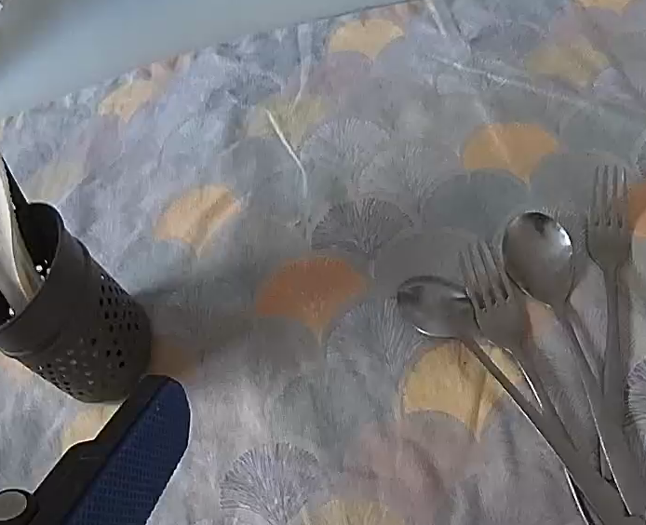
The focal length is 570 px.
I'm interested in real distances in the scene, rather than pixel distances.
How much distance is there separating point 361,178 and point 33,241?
0.631 feet

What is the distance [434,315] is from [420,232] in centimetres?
5.1

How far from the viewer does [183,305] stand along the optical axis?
325 millimetres

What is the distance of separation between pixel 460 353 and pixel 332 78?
0.725ft

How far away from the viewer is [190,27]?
0.480 metres

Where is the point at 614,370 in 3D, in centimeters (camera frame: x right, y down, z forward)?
(13.8, 5.5, 24.7)

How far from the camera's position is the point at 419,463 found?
25.1cm

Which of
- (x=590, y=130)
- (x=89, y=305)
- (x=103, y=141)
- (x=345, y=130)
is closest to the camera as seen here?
(x=89, y=305)

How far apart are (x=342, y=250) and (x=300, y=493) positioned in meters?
0.134

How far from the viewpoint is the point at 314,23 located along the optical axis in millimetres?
429

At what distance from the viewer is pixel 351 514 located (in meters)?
0.247

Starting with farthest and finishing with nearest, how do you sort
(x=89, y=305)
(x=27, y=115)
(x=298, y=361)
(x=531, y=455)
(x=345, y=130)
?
(x=27, y=115), (x=345, y=130), (x=298, y=361), (x=89, y=305), (x=531, y=455)

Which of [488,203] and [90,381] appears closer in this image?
[90,381]

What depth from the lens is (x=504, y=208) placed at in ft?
1.015

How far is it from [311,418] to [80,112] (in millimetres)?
327

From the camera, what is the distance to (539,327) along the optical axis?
0.269 meters

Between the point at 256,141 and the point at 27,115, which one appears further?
the point at 27,115

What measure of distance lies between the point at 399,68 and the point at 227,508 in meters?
0.302

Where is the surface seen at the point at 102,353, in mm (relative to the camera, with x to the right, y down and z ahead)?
(-112, 46, 273)

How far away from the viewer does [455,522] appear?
234 millimetres

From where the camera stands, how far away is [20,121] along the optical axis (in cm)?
46.2

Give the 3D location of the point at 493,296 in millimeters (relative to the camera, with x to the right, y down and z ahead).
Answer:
(87, 18, 284)

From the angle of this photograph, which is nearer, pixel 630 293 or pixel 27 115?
pixel 630 293
